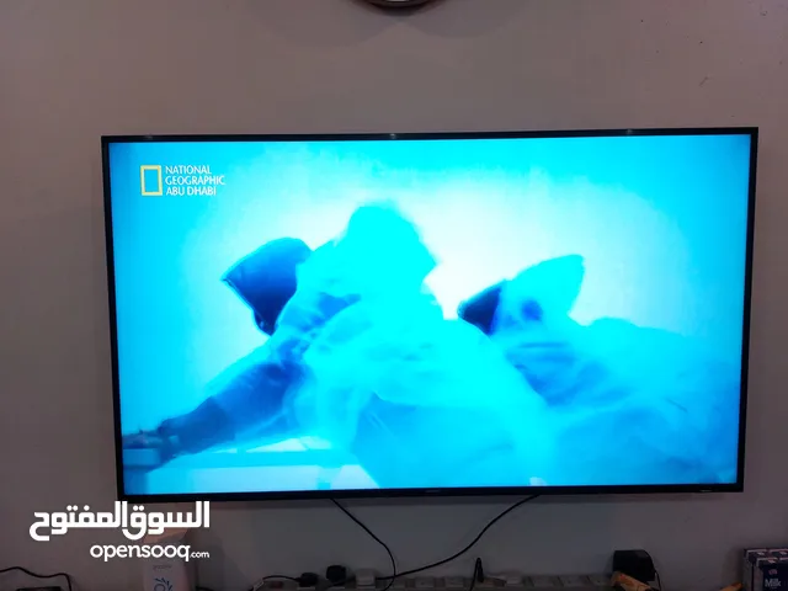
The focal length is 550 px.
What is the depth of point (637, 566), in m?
1.226
